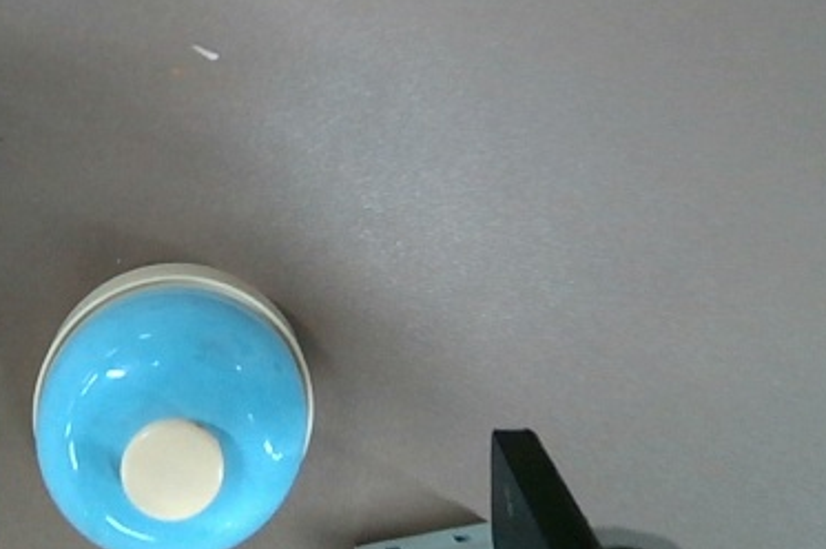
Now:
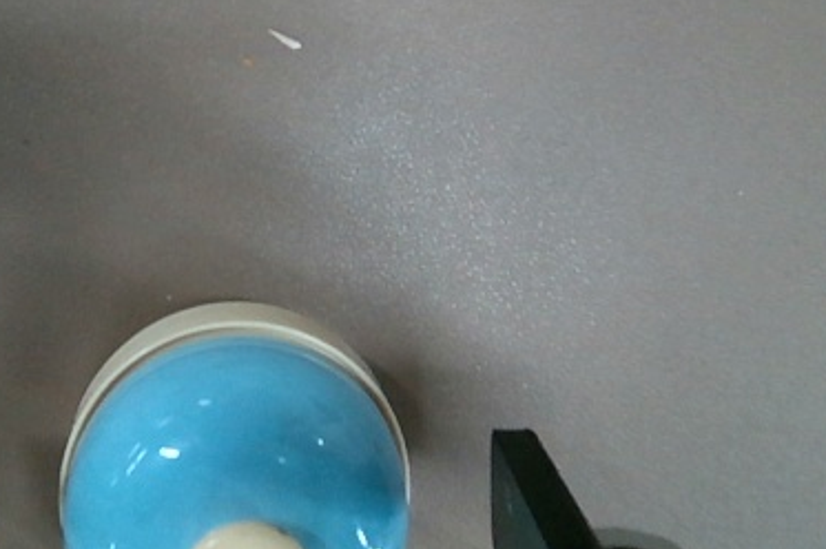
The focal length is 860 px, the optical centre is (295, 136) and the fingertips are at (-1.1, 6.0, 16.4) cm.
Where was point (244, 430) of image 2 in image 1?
[172, 353]
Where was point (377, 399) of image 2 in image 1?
[283, 334]
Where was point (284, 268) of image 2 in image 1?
[210, 236]
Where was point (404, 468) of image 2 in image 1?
[306, 389]
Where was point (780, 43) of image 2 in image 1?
[610, 43]
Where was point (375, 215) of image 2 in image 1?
[283, 191]
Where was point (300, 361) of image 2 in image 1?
[218, 304]
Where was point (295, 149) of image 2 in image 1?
[217, 140]
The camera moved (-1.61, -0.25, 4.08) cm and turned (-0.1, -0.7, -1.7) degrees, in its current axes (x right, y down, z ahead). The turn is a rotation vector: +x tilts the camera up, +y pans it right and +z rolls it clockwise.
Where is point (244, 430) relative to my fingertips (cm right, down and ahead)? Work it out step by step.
Same point in image 1: (172, 353)
Lens distortion: small
With the camera's turn undone = (172, 353) rotated by (0.1, 0.7, 1.7) degrees = (176, 347)
Disparity in y = 347 − 430 = -83 px
Pixels from centre = 347 − 136 = 211 px
Depth = (focal length × move down − pixels from centre × move ahead) / disparity = (860 × (-0.25) − 211 × 4.08) / (-83) = (-215 − 860.88) / (-83) = -1075.88 / (-83) = 13.0 cm
Right of the camera = (x − centre x) × depth / focal length = (244 − 295) × 13.0 / 860 = -0.8 cm
Down from the camera = (y − centre y) × depth / focal length = (430 − 136) × 13.0 / 860 = 4.4 cm
Offset = (right, down, depth) − fingertips = (-0.8, 4.4, 13.0) − (-1.1, 6.0, 16.4) = (0.3, -1.6, -3.4) cm
Between the fingers? no
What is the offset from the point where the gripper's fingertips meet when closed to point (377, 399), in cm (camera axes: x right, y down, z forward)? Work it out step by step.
Same point in image 1: (283, 334)
Lens distortion: small
With the camera's turn undone = (283, 334) rotated by (0.1, 0.7, 1.7) degrees = (288, 332)
Disparity in x = 288 − 377 = -89 px
Pixels from centre = 288 − 295 = -7 px
Depth = (focal length × move right − pixels from centre × move ahead) / disparity = (860 × (-1.61) − (-7) × 4.08) / (-89) = (-1384.6 − (-28.56)) / (-89) = -1356.04 / (-89) = 15.2 cm
Right of the camera = (x − centre x) × depth / focal length = (377 − 295) × 15.2 / 860 = 1.4 cm
Down from the camera = (y − centre y) × depth / focal length = (399 − 136) × 15.2 / 860 = 4.6 cm
Offset = (right, down, depth) − fingertips = (1.4, 4.6, 15.2) − (-1.1, 6.0, 16.4) = (2.5, -1.4, -1.2) cm
Between the fingers? maybe
